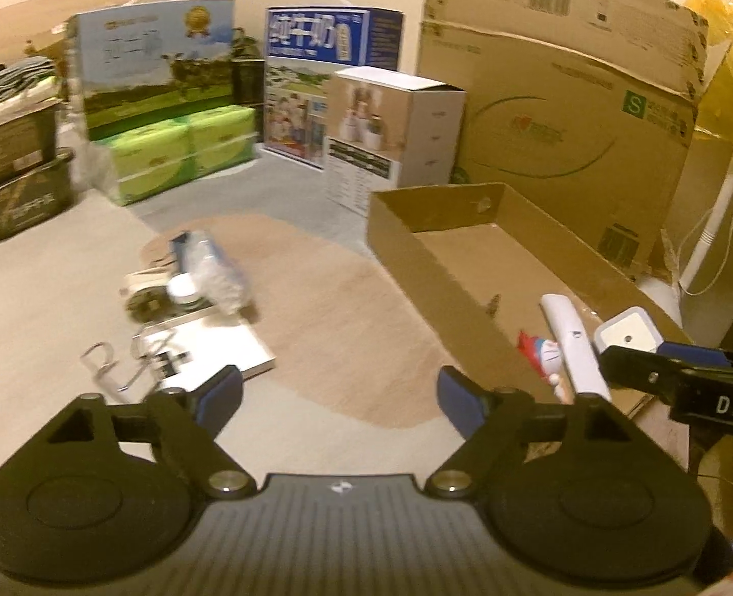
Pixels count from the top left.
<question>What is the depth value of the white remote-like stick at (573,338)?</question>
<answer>The camera is 33.4 centimeters from the white remote-like stick at (573,338).</answer>
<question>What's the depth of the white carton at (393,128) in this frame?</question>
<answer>The camera is 40.3 centimeters from the white carton at (393,128).</answer>
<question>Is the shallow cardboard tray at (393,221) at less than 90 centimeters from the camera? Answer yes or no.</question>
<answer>Yes.</answer>
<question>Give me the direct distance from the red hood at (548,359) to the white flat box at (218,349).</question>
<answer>roughly 26.6 centimeters</answer>
